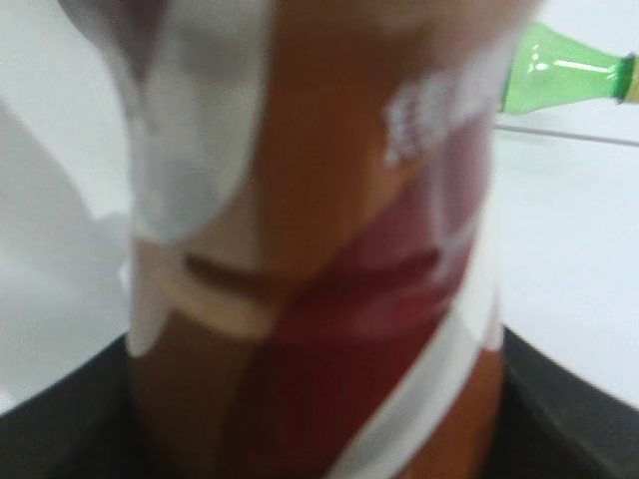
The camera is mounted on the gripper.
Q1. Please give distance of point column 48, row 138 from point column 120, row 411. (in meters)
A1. Roughly 0.125 m in a straight line.

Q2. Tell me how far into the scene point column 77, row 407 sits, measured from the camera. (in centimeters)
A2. 7.1 cm or so.

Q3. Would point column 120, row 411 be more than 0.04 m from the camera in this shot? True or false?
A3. True

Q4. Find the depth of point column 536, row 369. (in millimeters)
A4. It's about 82 mm away.

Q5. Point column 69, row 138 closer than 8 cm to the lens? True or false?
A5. False

